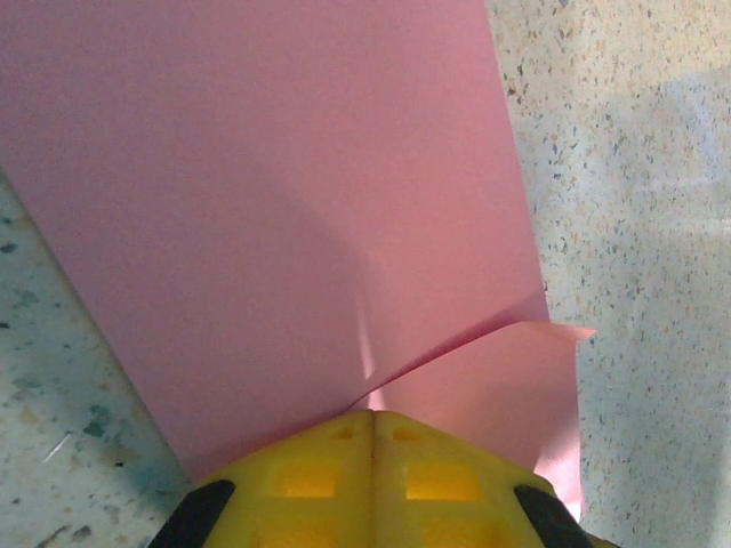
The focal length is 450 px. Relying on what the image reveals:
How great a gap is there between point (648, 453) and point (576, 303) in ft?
0.347

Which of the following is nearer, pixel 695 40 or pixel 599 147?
pixel 599 147

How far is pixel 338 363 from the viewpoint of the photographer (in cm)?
8.8

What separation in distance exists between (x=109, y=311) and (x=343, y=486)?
4.2 cm

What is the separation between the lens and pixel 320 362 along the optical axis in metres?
0.085

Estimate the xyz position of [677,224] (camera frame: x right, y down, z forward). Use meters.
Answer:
(0.142, -0.022, 0.201)

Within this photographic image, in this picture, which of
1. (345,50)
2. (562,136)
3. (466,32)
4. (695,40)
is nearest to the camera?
(345,50)

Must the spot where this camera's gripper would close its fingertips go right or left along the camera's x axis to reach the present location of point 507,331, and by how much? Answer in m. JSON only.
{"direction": "right", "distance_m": 0.036}

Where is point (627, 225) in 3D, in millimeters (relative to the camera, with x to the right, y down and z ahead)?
(100, -18, 168)

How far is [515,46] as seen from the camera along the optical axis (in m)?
0.117

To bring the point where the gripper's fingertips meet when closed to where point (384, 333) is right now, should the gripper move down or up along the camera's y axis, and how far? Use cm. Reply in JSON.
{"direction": "up", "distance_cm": 2.1}

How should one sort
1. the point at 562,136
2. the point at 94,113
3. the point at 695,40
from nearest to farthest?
the point at 94,113 < the point at 562,136 < the point at 695,40

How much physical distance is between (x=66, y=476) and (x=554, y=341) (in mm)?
119

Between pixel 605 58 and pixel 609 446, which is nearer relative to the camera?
pixel 605 58

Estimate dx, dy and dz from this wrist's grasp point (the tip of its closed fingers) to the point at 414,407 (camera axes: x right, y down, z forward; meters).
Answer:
(0.010, -0.004, 0.007)

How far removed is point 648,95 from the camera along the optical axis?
6.71 inches

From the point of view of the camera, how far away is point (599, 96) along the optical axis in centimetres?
14.7

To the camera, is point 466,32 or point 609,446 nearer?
point 466,32

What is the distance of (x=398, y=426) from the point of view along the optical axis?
3.22 inches

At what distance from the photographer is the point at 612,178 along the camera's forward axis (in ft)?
0.517

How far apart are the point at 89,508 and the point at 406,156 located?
0.082 m

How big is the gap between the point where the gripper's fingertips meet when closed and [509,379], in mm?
46

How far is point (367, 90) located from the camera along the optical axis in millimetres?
88

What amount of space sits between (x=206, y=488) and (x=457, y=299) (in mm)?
68

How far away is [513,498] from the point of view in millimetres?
60

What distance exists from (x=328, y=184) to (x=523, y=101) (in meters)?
0.070

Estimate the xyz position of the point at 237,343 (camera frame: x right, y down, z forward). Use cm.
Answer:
(-2.2, 1.2, 7.5)
